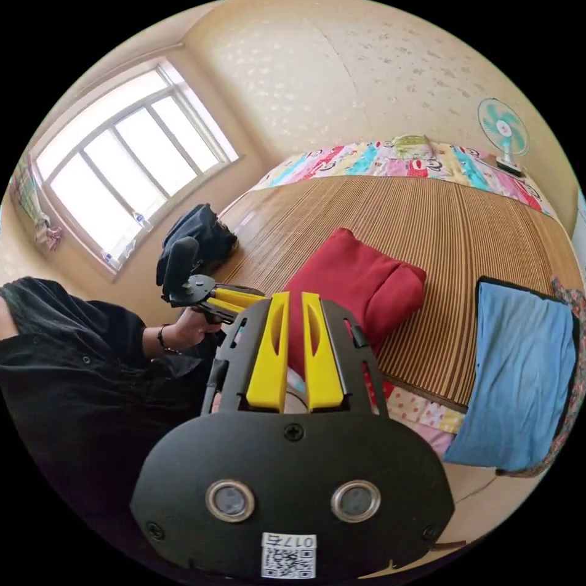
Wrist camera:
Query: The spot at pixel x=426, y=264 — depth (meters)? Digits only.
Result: 0.476
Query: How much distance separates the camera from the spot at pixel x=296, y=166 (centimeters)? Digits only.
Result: 173.9
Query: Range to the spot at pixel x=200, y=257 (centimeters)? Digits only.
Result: 87.6
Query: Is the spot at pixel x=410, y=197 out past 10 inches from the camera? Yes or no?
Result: yes
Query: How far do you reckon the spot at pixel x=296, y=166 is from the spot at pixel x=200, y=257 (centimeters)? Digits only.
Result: 166.5
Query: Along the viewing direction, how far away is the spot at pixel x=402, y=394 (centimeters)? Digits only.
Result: 31.9
